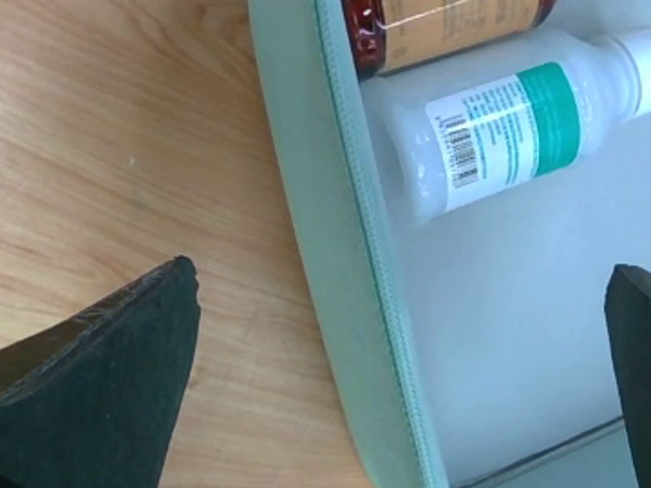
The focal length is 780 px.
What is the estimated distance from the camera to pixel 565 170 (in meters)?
0.27

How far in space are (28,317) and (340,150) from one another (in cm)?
12.3

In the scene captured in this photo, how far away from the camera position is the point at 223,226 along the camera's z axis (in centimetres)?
25.3

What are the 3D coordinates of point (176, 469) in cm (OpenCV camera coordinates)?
(-4.8, 7.3, 26.8)

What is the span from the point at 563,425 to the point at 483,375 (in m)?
0.04

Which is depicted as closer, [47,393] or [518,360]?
[47,393]

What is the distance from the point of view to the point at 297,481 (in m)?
0.28

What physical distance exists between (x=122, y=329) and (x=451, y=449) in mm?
193

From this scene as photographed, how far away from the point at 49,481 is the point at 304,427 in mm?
189

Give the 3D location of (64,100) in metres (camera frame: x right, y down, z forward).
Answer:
(-0.075, -0.042, 0.233)

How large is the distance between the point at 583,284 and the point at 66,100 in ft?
0.61

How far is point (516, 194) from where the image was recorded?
268mm

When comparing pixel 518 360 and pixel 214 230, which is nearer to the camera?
pixel 214 230

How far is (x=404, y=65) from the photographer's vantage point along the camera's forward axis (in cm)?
22.0

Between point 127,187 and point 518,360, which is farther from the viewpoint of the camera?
point 518,360

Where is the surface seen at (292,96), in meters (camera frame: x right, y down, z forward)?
(-0.008, -0.038, 0.201)

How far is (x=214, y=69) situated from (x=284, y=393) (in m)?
0.11

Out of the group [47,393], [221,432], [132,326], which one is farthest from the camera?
[221,432]

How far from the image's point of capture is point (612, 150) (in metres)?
0.27

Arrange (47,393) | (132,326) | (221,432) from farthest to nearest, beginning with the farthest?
(221,432)
(132,326)
(47,393)

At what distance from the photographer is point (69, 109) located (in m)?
0.23

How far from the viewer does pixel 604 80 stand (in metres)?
0.22

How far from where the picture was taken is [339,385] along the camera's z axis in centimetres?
26.4
